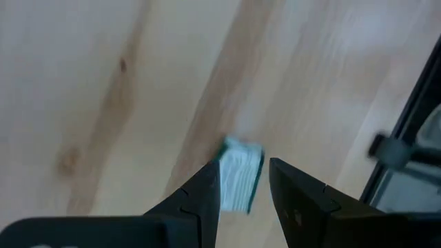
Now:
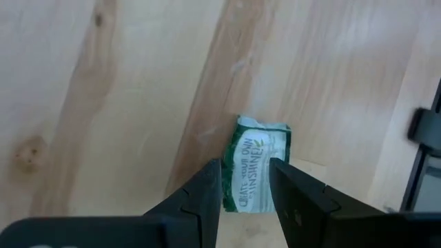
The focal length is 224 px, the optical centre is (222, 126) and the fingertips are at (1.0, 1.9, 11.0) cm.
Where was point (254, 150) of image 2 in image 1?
[234, 164]
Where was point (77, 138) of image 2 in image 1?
[104, 152]
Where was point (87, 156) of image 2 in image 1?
[110, 164]
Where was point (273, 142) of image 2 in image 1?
[250, 159]
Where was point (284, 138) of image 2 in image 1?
[259, 156]
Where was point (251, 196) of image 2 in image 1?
[226, 199]
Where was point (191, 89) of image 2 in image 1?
[190, 114]
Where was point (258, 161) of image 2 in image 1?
[235, 173]
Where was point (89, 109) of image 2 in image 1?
[113, 131]
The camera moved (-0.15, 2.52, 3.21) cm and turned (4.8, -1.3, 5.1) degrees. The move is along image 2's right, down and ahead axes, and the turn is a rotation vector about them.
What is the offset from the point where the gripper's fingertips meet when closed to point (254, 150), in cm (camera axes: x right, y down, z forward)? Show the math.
Match in image 1: (234, 164)
Lens distortion: small
With the camera's turn undone = (234, 164) rotated by (-4.8, 1.3, -5.1) degrees = (244, 182)
Parallax in y = 182 − 150 = 32 px
Pixels from centre = 182 − 126 = 56 px
Depth = (focal length × move down − pixels from centre × move ahead) / parallax = (224 × 2.52 − 56 × 3.21) / 32 = (564.48 − 179.76) / 32 = 384.72 / 32 = 12.0 cm
Right of the camera = (x − centre x) × depth / focal length = (254 − 222) × 12.0 / 224 = 1.7 cm
Down from the camera = (y − centre y) × depth / focal length = (150 − 126) × 12.0 / 224 = 1.3 cm
Offset = (right, down, depth) − fingertips = (1.7, 1.3, 12.0) − (1.0, 1.9, 11.0) = (0.7, -0.6, 1.0) cm
Would the fingertips close on that exact spot? maybe
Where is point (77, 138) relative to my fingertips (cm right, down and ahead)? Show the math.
Match in image 1: (104, 152)
Lens distortion: small
With the camera's turn undone = (104, 152) rotated by (-4.8, 1.3, -5.1) degrees = (112, 181)
Parallax in y = 181 − 138 = 43 px
Pixels from centre = 181 − 126 = 55 px
Depth = (focal length × move down − pixels from centre × move ahead) / parallax = (224 × 2.52 − 55 × 3.21) / 43 = (564.48 − 176.55) / 43 = 387.93 / 43 = 9.0 cm
Right of the camera = (x − centre x) × depth / focal length = (77 − 222) × 9.0 / 224 = -5.8 cm
Down from the camera = (y − centre y) × depth / focal length = (138 − 126) × 9.0 / 224 = 0.5 cm
Offset = (right, down, depth) − fingertips = (-5.8, 0.5, 9.0) − (1.0, 1.9, 11.0) = (-6.8, -1.4, -2.0) cm
Would the fingertips close on that exact spot? no
